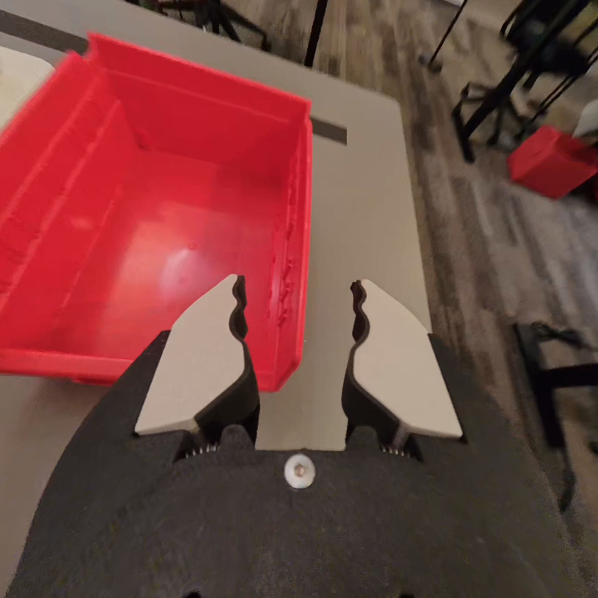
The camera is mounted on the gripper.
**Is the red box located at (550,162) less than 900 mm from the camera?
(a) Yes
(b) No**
(b) No

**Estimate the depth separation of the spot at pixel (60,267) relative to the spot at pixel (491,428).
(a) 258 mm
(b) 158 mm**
(b) 158 mm

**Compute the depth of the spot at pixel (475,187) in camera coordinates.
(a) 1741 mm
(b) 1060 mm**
(a) 1741 mm

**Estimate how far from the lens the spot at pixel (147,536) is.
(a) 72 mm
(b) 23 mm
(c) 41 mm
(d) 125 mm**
(c) 41 mm

